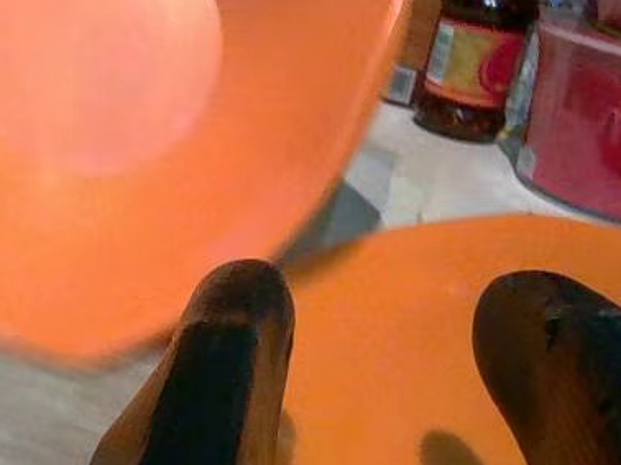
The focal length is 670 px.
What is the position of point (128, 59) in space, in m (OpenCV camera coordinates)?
(-0.058, -0.056, 0.216)

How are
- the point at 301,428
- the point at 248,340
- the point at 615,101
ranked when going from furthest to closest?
1. the point at 615,101
2. the point at 301,428
3. the point at 248,340

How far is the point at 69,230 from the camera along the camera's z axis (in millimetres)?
191

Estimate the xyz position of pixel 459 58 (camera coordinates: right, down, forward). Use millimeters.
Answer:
(93, -108, 410)

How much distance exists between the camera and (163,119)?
0.703 feet

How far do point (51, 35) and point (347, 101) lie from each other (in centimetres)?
10.6

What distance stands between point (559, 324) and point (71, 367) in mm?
122

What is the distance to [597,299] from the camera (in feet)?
0.269

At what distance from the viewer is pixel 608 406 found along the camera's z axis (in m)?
0.065

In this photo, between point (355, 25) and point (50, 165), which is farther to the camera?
point (50, 165)

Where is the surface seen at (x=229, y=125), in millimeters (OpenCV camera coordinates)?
(-25, -33, 204)

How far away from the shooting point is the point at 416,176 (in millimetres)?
351

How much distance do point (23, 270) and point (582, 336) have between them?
150 mm

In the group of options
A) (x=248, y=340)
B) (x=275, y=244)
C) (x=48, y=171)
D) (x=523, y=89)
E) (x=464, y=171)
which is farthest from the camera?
(x=523, y=89)

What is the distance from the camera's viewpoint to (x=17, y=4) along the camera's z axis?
21.3cm

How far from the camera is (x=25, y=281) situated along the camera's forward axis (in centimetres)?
17.6

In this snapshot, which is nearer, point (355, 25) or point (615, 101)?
point (355, 25)

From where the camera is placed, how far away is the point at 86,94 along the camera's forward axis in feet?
0.703

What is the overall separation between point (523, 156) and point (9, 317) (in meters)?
0.292

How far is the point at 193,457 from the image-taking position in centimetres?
6.0

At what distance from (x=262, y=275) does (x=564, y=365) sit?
0.135ft

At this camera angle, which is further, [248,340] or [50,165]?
[50,165]
